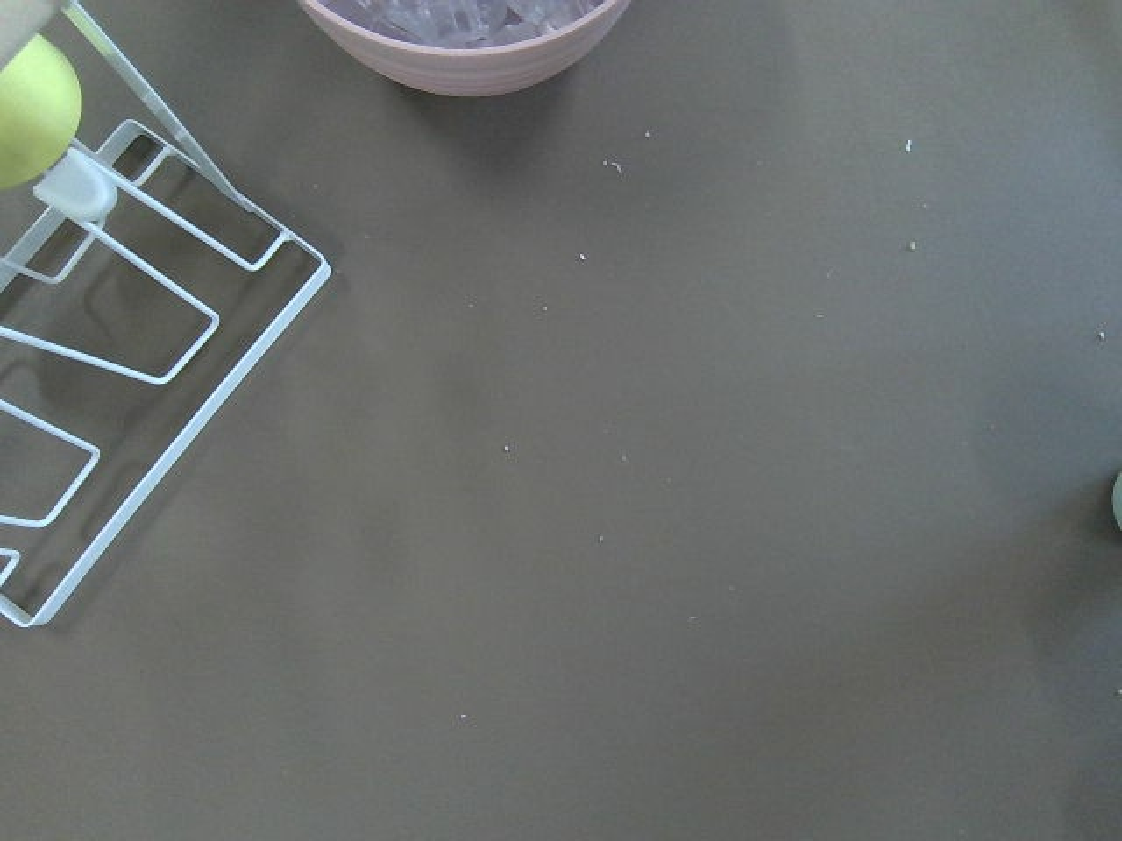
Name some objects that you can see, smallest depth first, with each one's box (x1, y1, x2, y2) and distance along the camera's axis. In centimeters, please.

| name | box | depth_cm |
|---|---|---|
| pink bowl | [298, 0, 631, 96] | 35.9 |
| white wire dish rack | [0, 2, 331, 627] | 41.0 |

